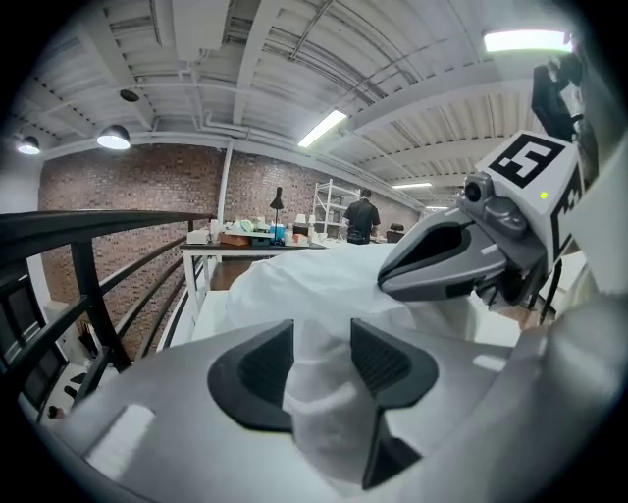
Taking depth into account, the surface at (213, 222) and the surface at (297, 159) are two hundred eighty-five centimetres apart.
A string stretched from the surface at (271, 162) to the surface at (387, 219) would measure four hundred forty-one centimetres.
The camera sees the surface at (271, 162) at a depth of two hundred ninety-eight centimetres.
